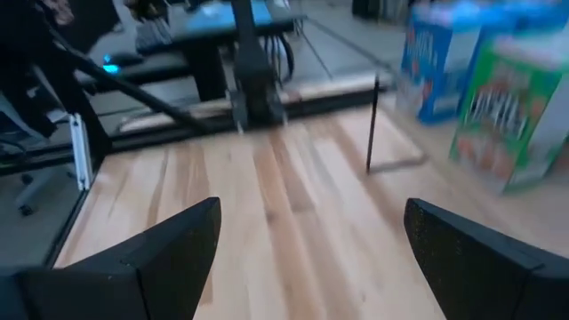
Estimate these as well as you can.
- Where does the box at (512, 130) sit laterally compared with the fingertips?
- Probably 175 mm right.
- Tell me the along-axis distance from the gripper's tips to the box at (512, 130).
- The box at (512, 130) is 135 mm ahead.
